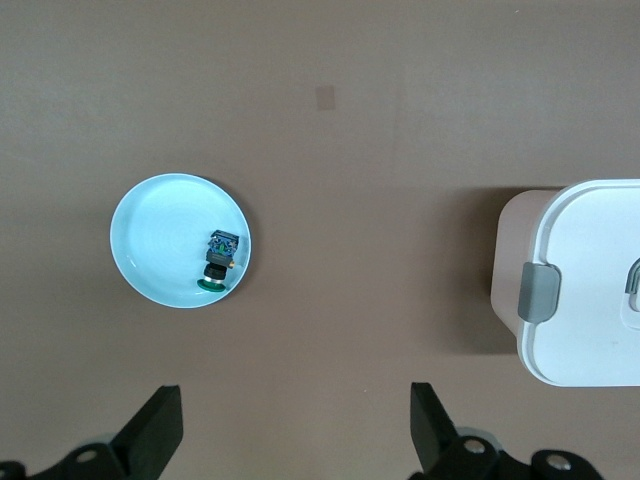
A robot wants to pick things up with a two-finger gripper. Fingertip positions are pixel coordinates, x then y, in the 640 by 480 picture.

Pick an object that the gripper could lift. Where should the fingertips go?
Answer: [[198, 260], [229, 299]]

